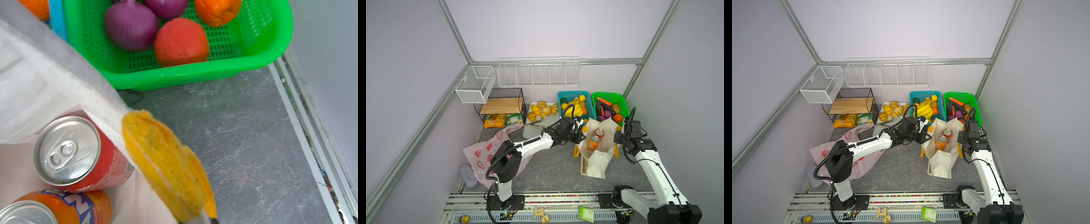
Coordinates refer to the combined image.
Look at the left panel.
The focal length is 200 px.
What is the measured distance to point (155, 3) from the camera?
0.979ft

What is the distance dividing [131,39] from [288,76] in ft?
0.874

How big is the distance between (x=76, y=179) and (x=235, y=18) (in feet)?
1.027

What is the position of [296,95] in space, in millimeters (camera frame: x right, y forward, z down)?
(204, 329, -26)

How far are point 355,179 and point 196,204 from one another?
377 mm

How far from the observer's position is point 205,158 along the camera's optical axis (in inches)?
11.19

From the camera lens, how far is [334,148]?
32.9 centimetres

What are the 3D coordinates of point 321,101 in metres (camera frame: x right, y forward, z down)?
(0.255, 0.336, -0.017)

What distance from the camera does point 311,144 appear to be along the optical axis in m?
0.313

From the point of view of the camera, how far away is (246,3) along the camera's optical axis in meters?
0.304

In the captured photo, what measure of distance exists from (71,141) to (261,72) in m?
0.283

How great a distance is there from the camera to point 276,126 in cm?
29.8

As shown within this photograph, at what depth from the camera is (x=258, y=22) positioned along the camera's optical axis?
0.916 ft

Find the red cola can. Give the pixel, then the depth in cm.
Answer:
(80, 153), 16.9 cm

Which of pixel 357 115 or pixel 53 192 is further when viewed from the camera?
pixel 357 115

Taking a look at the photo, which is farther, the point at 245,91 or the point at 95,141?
the point at 245,91

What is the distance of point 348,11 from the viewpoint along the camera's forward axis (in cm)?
25.3
